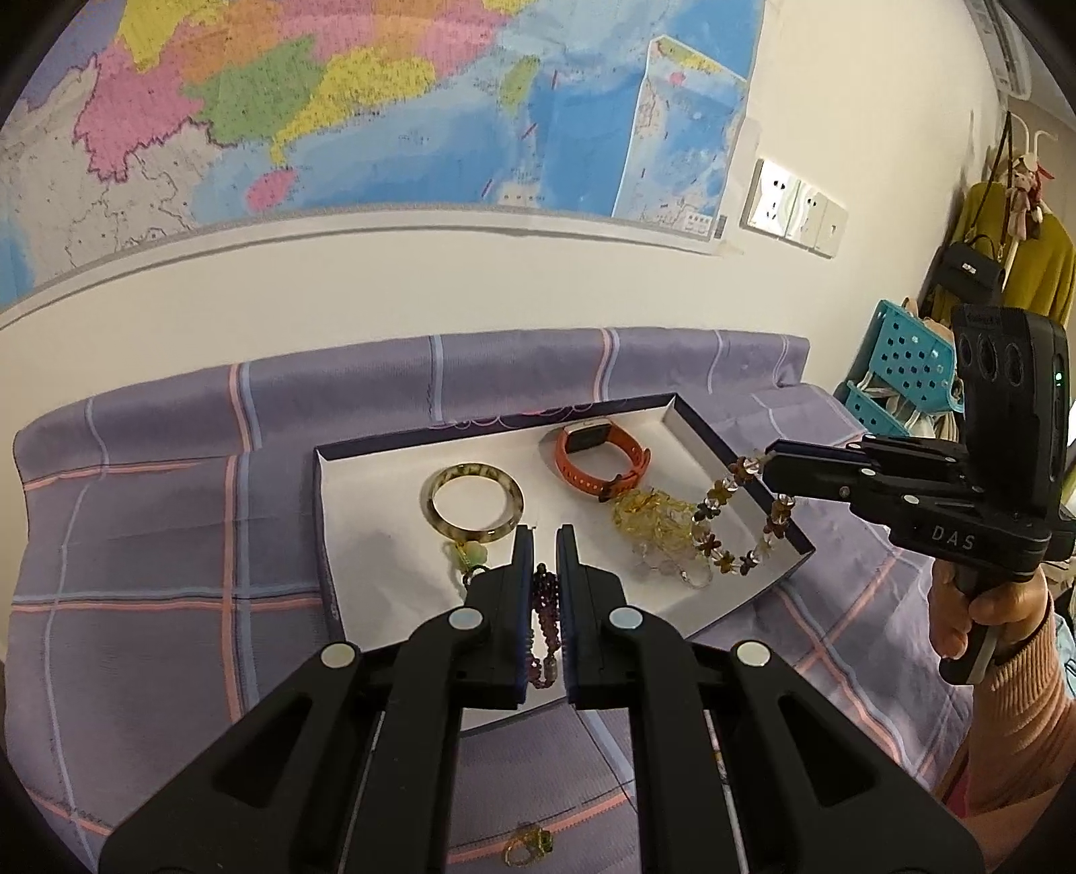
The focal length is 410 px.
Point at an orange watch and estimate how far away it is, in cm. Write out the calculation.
Position in the image: (596, 432)
Edges: (560, 434), (638, 482)
Span in pixels = √((638 - 560)² + (482 - 434)²) = 92 px
True span ≈ 6.6 cm
Distance = focal length × true span / span in pixels = 410 × 6.6 / 92 = 29.4 cm
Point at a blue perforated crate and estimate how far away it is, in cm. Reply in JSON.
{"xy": [865, 408], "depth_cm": 73.7}
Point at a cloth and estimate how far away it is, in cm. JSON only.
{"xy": [222, 602], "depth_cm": 16.6}
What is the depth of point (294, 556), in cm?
20.5
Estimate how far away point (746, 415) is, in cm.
40.2
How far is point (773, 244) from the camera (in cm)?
42.3
